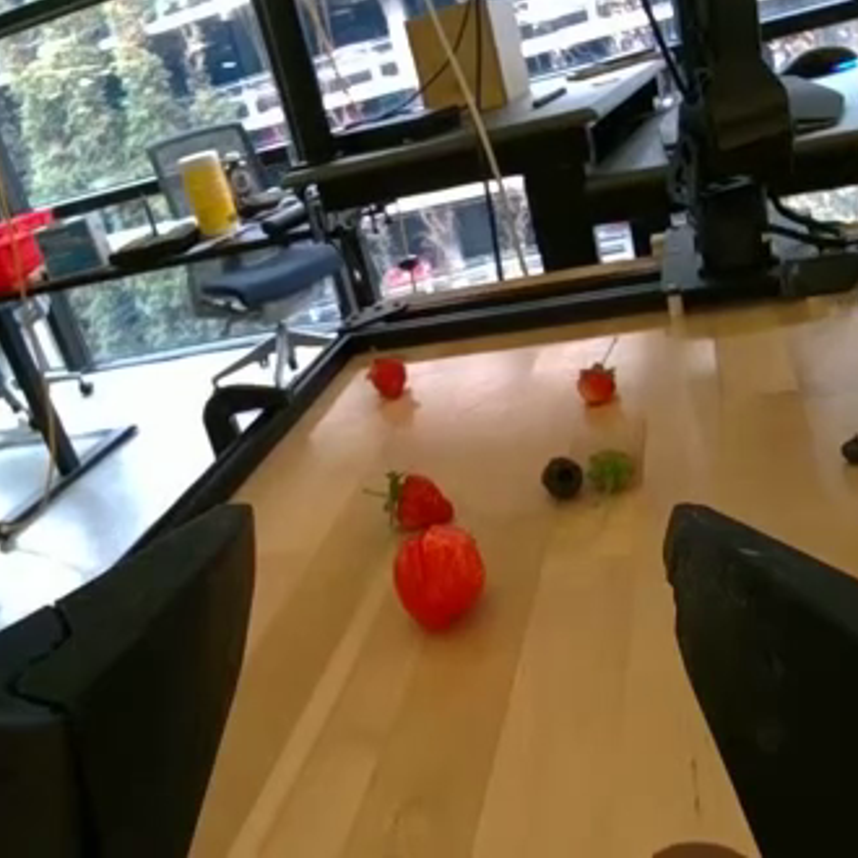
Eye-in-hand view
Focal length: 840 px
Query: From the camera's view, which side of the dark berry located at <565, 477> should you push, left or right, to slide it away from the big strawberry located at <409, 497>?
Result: Left.
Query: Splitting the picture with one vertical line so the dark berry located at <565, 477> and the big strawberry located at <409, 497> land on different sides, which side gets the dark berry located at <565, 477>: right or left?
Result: Right.
